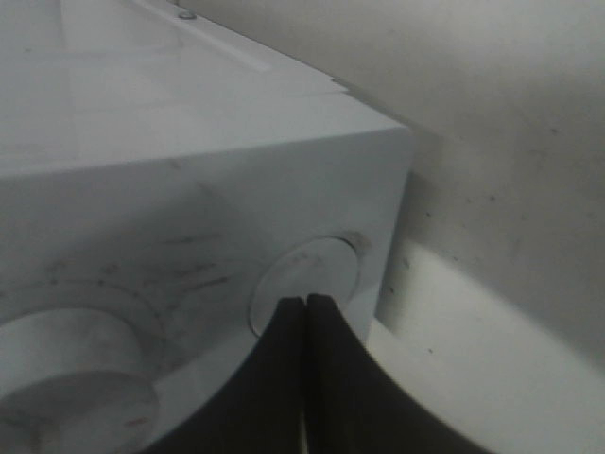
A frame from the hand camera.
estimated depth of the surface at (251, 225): 10.7 centimetres
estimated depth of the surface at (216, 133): 10.1 centimetres
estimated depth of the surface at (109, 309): 9.6 centimetres
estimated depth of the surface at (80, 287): 9.1 centimetres
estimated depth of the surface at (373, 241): 13.3 centimetres
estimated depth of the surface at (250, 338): 12.4 centimetres
